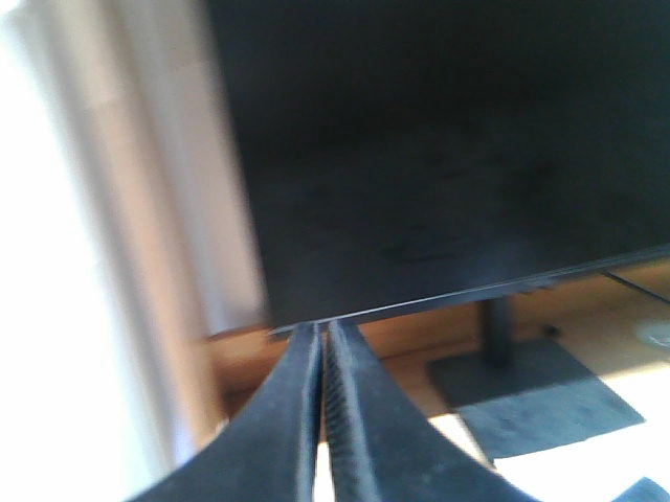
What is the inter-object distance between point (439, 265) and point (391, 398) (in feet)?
1.367

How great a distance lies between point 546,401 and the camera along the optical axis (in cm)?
57.1

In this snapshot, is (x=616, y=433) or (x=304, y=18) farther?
(x=616, y=433)

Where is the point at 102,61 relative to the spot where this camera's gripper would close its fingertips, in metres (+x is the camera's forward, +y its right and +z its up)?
(0.239, -0.152, 0.148)

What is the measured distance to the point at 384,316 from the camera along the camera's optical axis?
0.492 m

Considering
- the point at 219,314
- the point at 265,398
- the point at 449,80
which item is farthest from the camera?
the point at 219,314

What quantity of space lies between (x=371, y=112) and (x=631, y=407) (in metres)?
0.418

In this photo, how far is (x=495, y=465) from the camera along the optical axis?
50.4cm

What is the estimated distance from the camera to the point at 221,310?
0.676m

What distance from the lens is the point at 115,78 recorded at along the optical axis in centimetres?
37.2

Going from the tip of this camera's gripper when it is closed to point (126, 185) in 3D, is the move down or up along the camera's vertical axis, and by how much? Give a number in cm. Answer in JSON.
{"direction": "up", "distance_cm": 6.1}

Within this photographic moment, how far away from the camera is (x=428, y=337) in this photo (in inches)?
27.80

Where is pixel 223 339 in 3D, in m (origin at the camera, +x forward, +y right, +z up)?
(0.653, -0.123, -0.138)

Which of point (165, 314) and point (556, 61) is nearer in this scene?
point (165, 314)

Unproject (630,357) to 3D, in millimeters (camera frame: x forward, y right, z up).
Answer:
(631, 377, -154)

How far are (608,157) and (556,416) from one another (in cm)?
27.3

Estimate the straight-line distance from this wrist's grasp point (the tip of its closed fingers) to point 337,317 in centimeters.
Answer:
36.9

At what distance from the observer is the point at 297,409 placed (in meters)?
0.079

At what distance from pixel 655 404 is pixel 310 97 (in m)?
0.485

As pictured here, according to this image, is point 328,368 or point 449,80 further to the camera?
point 449,80

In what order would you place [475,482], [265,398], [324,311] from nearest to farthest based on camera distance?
[475,482] → [265,398] → [324,311]

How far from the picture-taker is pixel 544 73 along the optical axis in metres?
0.453

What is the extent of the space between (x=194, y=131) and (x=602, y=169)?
1.404 ft

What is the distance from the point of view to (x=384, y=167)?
1.497 feet

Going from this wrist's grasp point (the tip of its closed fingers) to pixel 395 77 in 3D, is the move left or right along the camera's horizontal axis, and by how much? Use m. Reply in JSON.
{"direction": "right", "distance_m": 0.062}

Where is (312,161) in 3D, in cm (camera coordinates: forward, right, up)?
(44.6, -0.8, 6.0)

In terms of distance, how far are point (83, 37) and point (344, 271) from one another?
0.928ft
